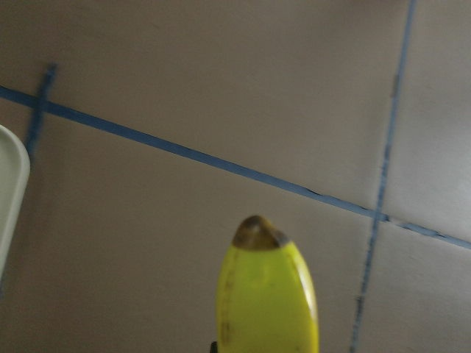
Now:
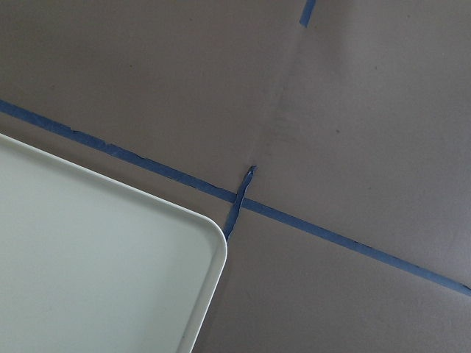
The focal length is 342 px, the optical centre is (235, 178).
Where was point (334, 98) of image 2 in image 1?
out of view
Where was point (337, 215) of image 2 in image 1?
[163, 117]
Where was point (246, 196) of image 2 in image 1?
[47, 99]
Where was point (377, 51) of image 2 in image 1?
out of view
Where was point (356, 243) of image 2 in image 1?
[186, 145]
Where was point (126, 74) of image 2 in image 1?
out of view
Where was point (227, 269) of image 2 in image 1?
[32, 180]
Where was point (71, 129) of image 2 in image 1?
out of view
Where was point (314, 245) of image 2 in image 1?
[138, 150]
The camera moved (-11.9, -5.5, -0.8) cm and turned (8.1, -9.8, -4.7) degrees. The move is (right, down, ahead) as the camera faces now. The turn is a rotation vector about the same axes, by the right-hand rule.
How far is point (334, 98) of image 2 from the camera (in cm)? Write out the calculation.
Match in image 1: out of view, so can't triangulate
Depth by eye ≈ 37.9 cm
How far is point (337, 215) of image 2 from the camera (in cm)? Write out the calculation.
Match in image 1: (163, 117)
Lens distortion: small
With the camera's turn undone = (163, 117) rotated by (-8.1, 9.8, 4.7) degrees = (226, 164)
Disparity in x = 226 - 337 = -111 px
Pixels from centre = 226 - 235 = -9 px
Depth = (focal length * move right - pixels from centre * move ahead) / disparity = (342 * (-11.9) - (-9) * (-0.8)) / (-111) = (-4069.8 - 7.2) / (-111) = -4077 / (-111) = 36.7 cm
